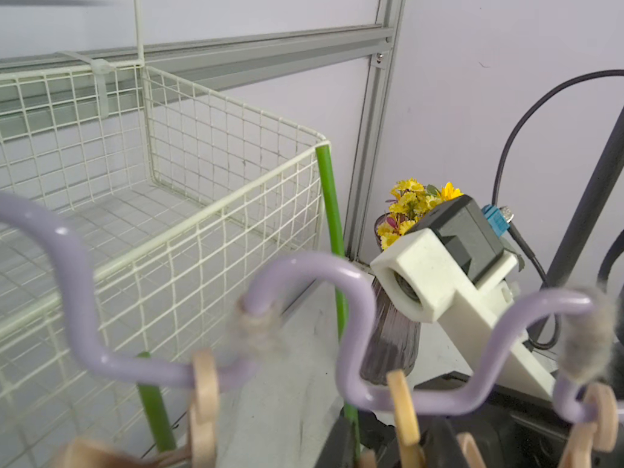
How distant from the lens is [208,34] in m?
0.362

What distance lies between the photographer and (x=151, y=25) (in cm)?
31.8

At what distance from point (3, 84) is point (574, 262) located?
1.192 feet

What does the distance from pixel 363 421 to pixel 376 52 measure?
481 millimetres

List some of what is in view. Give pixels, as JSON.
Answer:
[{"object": "clothes hanger", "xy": [313, 270]}]

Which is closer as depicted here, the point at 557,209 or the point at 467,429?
the point at 467,429

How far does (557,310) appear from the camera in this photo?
0.077 metres

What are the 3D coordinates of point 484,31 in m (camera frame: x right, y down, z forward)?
(0.252, -0.278, 0.543)

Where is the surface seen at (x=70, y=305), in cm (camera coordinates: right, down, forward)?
(-3.8, 1.1, 7.7)

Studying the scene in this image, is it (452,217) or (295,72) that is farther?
(295,72)

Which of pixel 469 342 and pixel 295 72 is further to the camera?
pixel 295 72

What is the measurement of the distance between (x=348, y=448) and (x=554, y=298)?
0.050 metres

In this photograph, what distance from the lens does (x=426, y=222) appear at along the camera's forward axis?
167 mm

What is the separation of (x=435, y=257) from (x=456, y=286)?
0.044 feet

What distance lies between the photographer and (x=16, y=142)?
27.6cm

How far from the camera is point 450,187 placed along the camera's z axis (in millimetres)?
461

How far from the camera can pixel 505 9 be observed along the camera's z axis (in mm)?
516

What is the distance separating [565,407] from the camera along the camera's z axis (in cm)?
9.3
